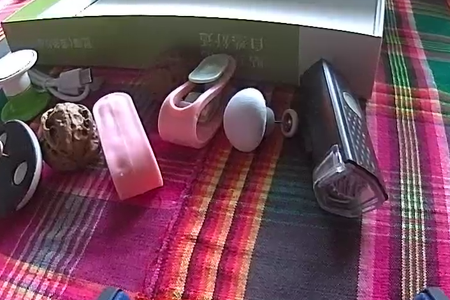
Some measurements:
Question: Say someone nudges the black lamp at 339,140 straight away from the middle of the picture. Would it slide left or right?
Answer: right

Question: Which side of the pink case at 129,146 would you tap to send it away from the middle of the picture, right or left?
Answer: right

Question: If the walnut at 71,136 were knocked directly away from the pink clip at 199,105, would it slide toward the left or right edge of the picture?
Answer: left

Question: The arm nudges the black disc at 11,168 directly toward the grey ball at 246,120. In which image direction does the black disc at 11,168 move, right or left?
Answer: right

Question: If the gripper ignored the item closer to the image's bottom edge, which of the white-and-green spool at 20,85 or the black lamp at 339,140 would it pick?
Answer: the white-and-green spool

